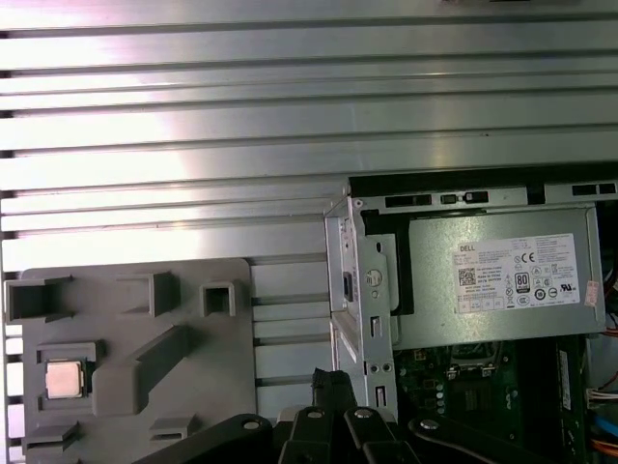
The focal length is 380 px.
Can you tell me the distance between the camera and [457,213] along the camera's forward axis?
0.739 feet

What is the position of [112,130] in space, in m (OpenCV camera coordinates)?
(-0.196, -0.106, 0.378)

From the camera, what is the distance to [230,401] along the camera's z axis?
0.37 metres

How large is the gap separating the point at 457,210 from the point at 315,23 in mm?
277

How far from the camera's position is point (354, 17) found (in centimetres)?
39.2

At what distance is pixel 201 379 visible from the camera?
0.37 meters

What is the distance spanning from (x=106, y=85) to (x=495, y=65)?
401mm

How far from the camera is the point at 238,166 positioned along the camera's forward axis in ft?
1.25

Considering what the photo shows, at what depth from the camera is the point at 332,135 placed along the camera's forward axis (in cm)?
38.7

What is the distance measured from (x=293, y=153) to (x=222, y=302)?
6.36 inches

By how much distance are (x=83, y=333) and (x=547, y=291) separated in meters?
0.39

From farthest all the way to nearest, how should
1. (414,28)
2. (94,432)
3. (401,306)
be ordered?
1. (414,28)
2. (94,432)
3. (401,306)

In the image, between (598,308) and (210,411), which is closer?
(598,308)

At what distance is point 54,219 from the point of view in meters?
0.37

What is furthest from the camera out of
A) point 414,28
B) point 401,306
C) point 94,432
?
point 414,28

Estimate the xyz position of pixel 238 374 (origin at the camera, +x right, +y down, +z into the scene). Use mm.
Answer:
(-68, 133, 369)

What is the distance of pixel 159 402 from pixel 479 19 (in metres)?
0.51

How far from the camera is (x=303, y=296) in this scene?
1.256 feet

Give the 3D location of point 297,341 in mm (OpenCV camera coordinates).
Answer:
(-12, 104, 380)

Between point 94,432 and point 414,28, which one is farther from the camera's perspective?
point 414,28

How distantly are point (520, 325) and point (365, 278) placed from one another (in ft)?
0.34

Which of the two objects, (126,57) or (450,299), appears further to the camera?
(126,57)

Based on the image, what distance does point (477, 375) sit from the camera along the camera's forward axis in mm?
365
